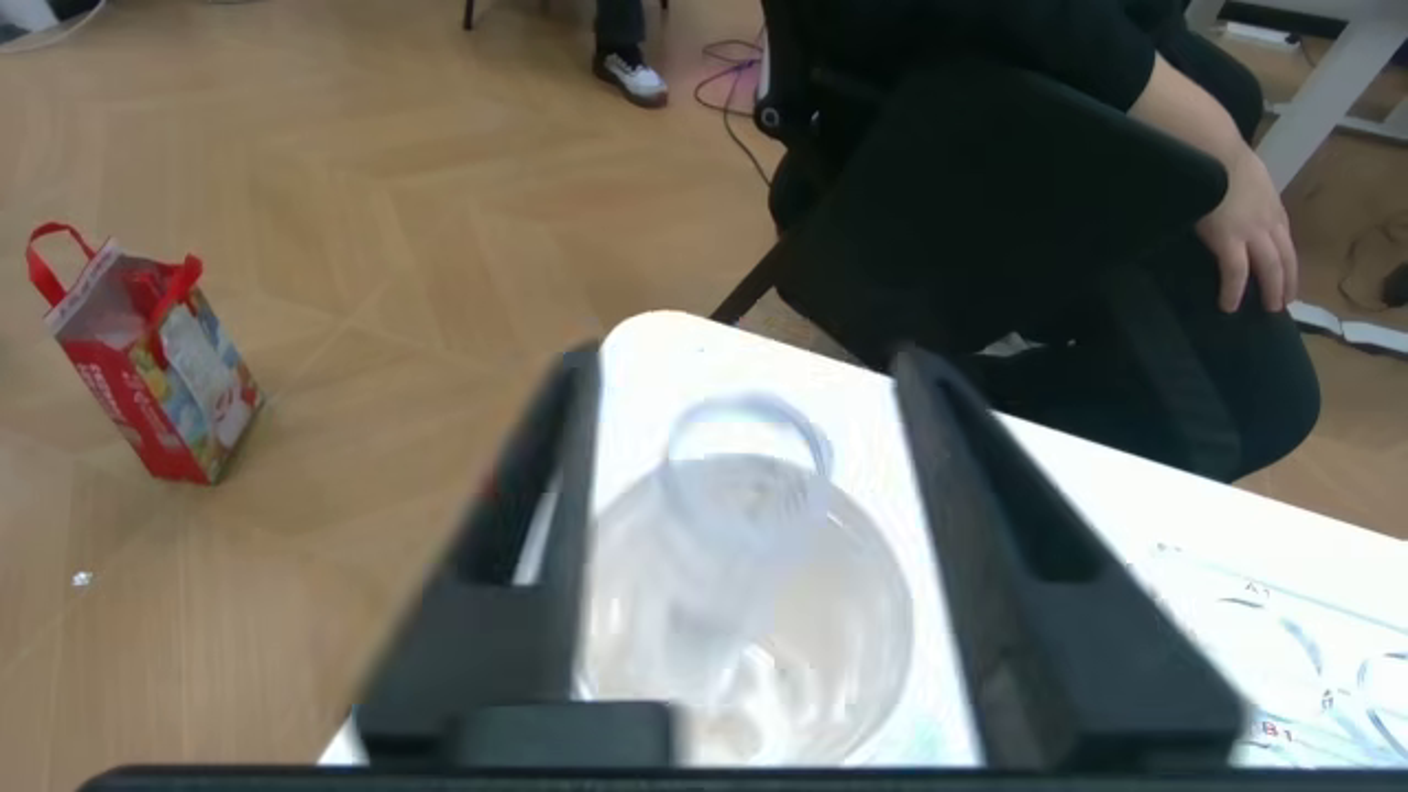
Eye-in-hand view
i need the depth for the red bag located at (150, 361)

About 88.6 cm.

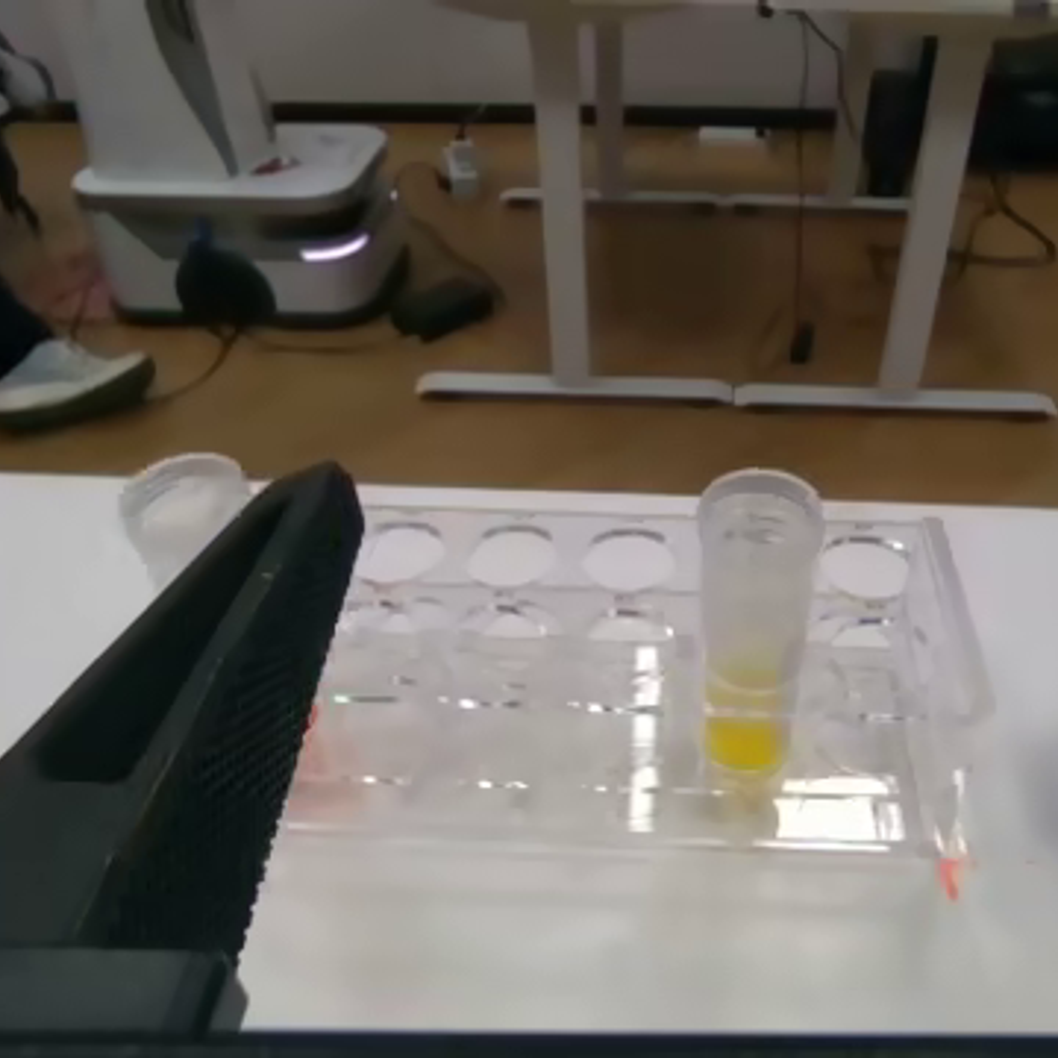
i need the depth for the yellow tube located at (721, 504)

About 23.4 cm.

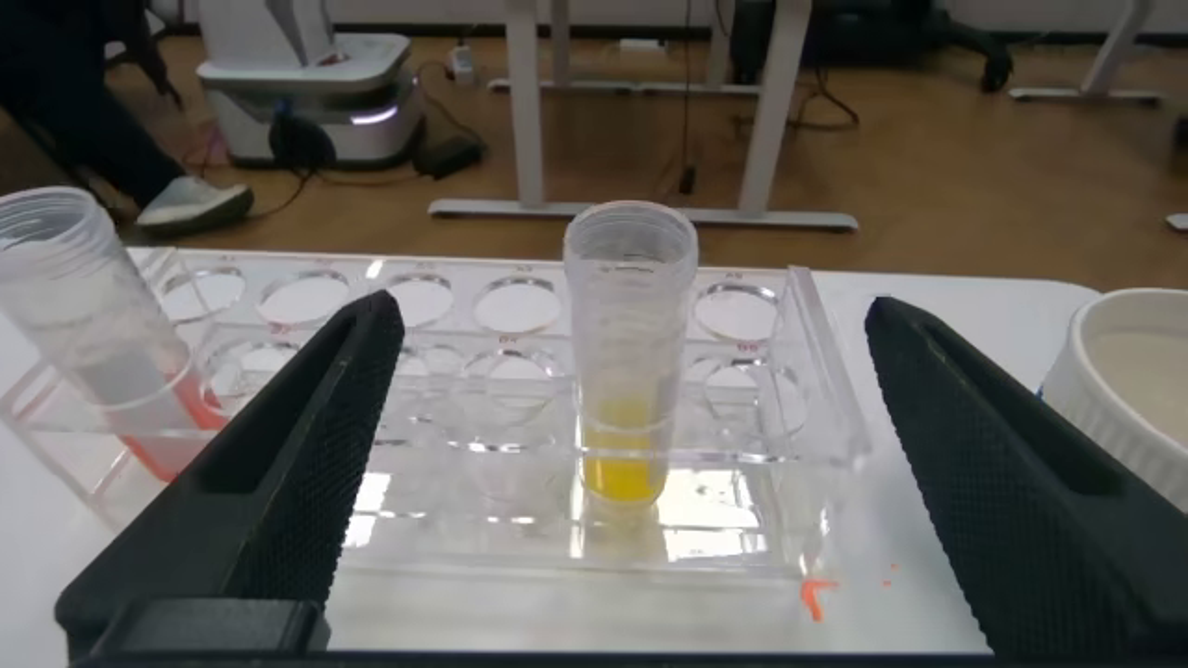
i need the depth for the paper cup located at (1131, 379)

About 16.8 cm.

